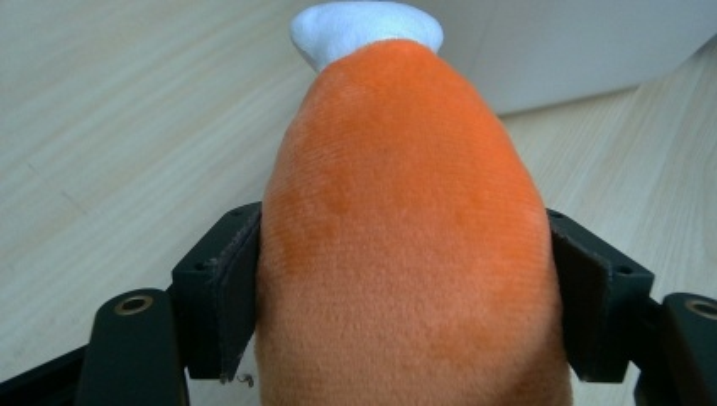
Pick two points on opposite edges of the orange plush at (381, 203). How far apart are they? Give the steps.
Actual size ≈ 6.3 cm
Edges: (262, 203), (541, 203)
Size in pixels = 541 - 262 = 279 px
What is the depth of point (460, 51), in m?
0.170
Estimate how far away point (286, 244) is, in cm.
7.6
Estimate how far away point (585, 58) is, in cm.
17.3
